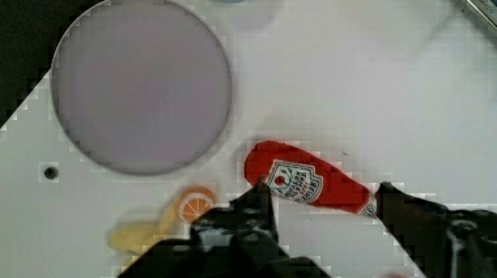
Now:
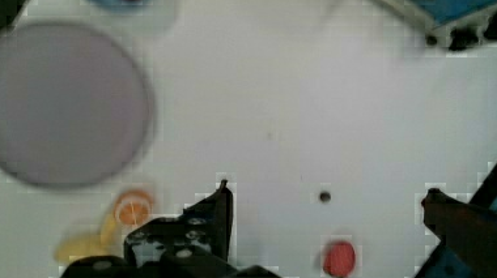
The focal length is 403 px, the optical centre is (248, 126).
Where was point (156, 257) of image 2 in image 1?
on the gripper
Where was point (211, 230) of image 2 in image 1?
on the gripper
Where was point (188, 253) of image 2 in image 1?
on the gripper
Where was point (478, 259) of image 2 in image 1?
on the gripper
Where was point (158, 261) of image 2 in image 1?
on the gripper
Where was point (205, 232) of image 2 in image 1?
on the gripper
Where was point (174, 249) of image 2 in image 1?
on the gripper
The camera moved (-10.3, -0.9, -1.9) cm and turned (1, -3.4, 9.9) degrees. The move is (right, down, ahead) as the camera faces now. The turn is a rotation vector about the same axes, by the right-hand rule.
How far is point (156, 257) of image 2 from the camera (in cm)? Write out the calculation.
In image 1: it moves with the camera, so can't triangulate
Depth ≈ 10.3 cm
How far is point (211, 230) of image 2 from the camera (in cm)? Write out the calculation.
In image 1: it moves with the camera, so can't triangulate
Depth ≈ 11.6 cm
